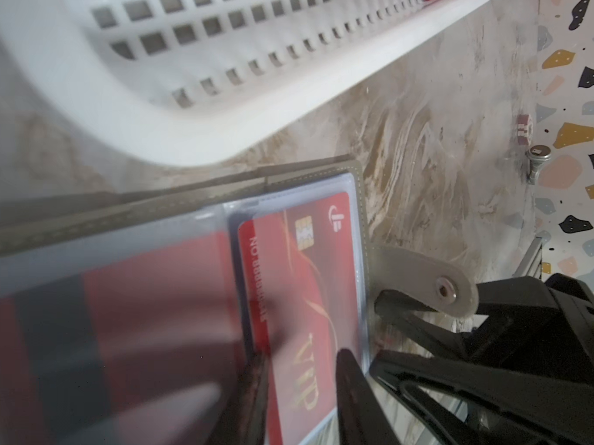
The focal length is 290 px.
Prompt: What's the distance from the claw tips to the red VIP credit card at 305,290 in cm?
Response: around 2.7 centimetres

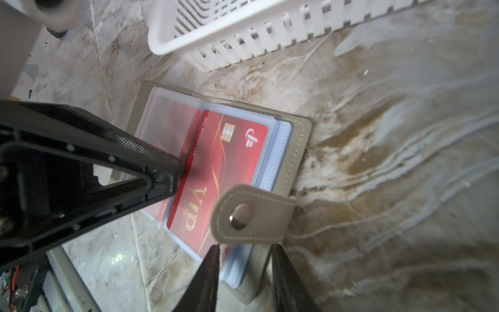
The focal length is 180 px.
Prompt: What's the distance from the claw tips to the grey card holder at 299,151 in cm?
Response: around 6.1 centimetres

